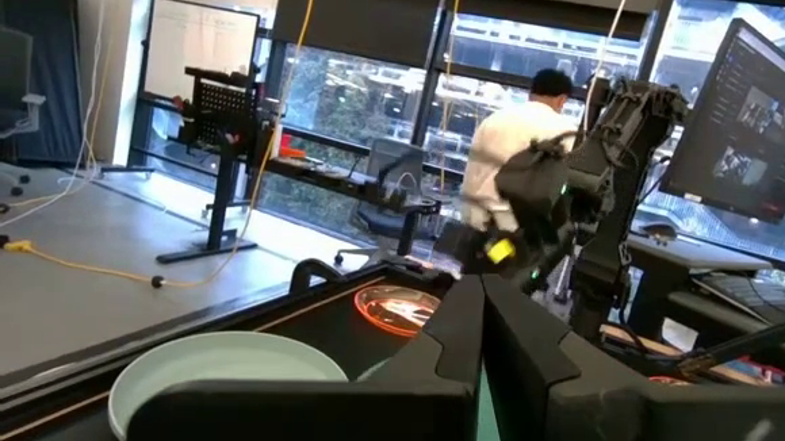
Input: What is the distance that the fingertips are from the small pale plate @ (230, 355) in mm?
Output: 411 mm
